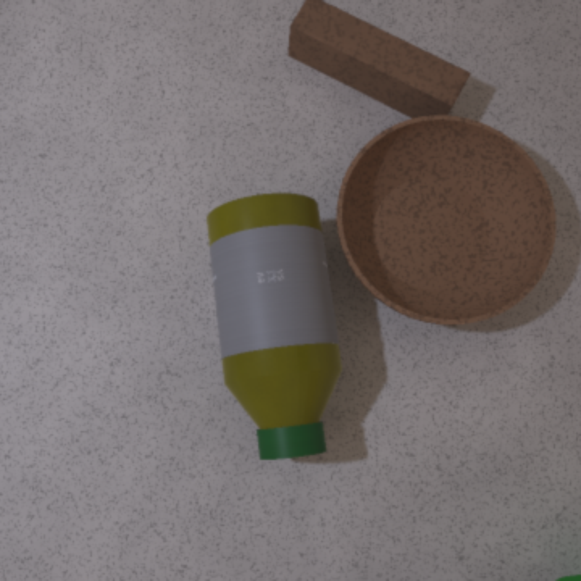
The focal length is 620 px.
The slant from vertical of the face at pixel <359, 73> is 0 deg.
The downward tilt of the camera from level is 78 deg.
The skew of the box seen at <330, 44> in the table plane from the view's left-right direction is 29 deg.
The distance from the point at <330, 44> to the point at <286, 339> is 6 inches.
